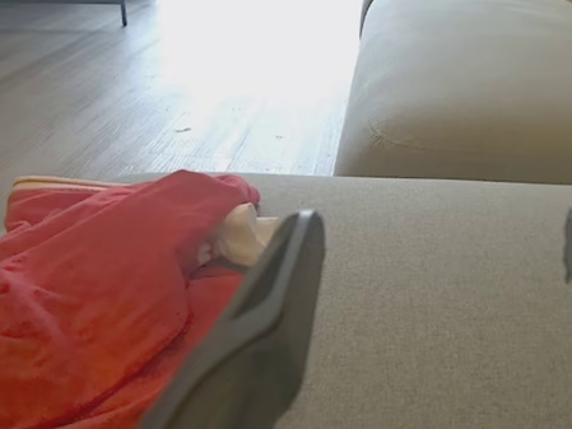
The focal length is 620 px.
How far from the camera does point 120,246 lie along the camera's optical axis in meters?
0.341

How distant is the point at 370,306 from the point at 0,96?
1672 mm

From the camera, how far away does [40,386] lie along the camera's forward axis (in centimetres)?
28.9

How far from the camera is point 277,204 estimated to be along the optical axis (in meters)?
0.484

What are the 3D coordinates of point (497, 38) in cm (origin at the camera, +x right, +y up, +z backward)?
(35.4, 30.0, -100.1)

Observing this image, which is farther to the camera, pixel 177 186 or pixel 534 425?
pixel 177 186

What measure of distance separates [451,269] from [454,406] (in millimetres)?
112

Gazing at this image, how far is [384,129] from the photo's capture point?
2.358 feet

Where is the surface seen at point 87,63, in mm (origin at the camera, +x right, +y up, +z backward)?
(-591, 467, -2063)

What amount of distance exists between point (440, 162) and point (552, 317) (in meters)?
0.367

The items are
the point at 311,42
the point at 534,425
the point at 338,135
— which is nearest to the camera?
the point at 534,425

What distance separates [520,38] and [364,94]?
348 millimetres

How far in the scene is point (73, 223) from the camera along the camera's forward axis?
14.91 inches

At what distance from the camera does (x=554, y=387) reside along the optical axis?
11.36 inches

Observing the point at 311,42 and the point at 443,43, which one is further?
the point at 311,42

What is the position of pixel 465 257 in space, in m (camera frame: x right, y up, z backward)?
(0.115, -0.029, -0.391)

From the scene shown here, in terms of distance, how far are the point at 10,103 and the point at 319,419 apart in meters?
1.655

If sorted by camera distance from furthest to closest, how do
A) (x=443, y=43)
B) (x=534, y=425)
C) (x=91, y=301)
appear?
(x=443, y=43), (x=91, y=301), (x=534, y=425)

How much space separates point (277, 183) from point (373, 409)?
261 millimetres

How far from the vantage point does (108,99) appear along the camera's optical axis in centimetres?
177.6

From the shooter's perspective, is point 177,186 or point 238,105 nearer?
point 177,186

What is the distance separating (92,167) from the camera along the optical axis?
4.656 ft

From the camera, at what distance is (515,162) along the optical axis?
66.6cm
